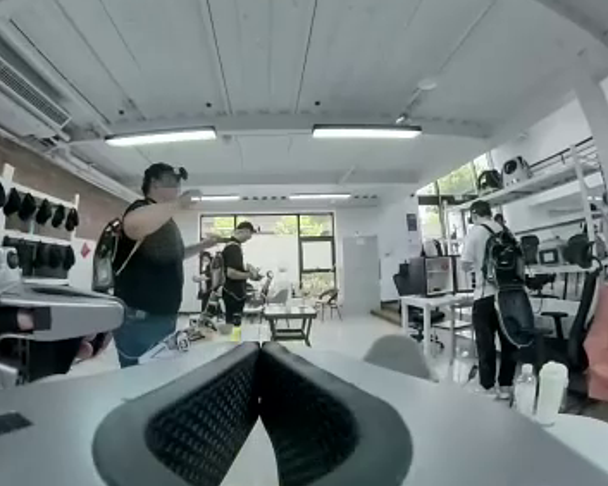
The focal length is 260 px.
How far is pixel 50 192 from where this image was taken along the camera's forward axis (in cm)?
242.6

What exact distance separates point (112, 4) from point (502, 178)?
13.717 ft

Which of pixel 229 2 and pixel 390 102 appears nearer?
pixel 229 2

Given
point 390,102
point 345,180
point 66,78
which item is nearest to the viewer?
point 66,78

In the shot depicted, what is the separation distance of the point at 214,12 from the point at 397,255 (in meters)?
5.47

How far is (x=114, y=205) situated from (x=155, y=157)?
1457 mm

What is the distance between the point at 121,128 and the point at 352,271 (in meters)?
4.91

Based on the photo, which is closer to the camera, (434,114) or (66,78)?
(66,78)

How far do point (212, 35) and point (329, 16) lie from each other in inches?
34.49

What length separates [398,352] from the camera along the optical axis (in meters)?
1.47

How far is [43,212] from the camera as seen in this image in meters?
1.78

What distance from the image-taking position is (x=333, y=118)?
282.4 centimetres

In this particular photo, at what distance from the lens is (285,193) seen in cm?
487.6

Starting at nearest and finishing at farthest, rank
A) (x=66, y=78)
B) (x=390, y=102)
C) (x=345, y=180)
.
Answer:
(x=66, y=78), (x=390, y=102), (x=345, y=180)

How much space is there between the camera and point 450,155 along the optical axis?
388.3 centimetres

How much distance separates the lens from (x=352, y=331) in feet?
15.09

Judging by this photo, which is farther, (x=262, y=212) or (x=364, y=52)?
(x=262, y=212)

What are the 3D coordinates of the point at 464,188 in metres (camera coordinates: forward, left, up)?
(5.787, -3.822, 1.202)

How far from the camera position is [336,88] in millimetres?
2357

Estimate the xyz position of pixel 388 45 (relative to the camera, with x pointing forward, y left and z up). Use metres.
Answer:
(1.777, -0.742, 1.567)

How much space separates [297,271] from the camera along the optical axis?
5.31 m

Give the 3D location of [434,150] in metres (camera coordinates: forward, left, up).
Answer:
(3.908, -2.128, 1.421)

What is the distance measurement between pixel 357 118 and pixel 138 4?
2.48m
